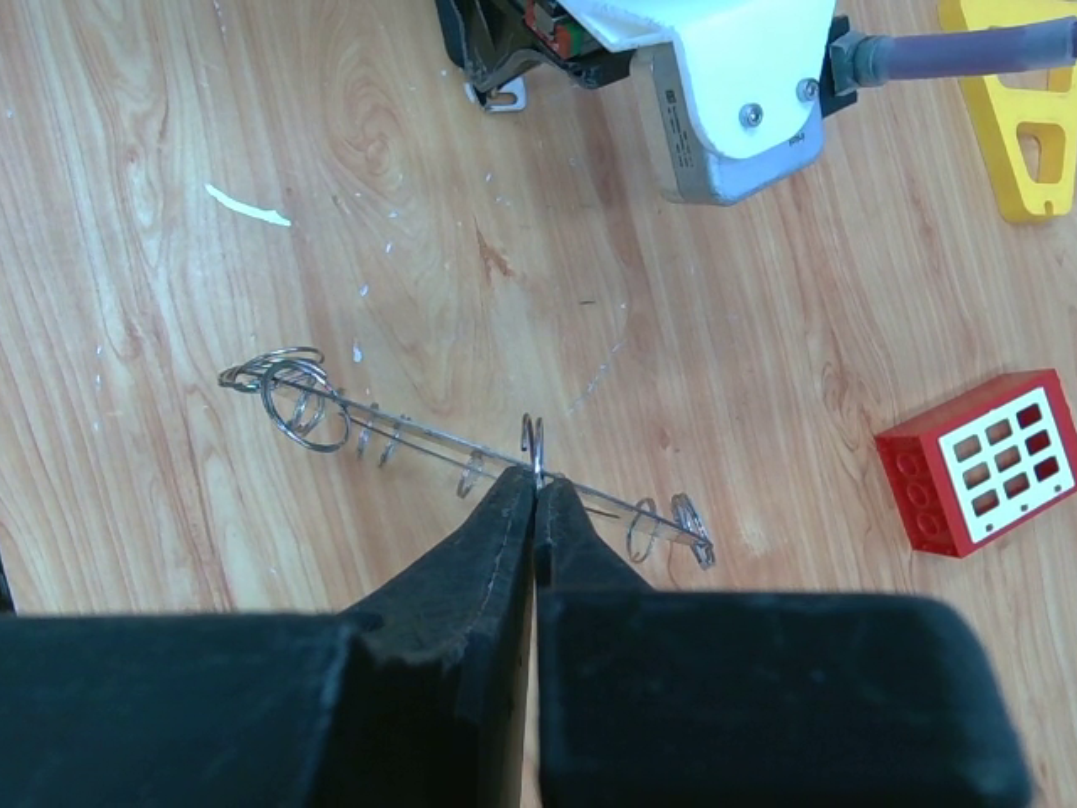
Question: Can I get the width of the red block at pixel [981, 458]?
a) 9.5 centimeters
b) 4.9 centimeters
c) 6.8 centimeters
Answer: c

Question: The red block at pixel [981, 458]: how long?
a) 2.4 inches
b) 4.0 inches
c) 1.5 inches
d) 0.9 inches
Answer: b

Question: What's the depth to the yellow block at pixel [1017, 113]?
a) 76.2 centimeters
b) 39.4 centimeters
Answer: b

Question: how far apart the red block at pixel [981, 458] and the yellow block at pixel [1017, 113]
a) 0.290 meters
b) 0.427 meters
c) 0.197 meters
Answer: c

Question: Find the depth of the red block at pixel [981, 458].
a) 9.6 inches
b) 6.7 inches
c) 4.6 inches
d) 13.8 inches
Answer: d

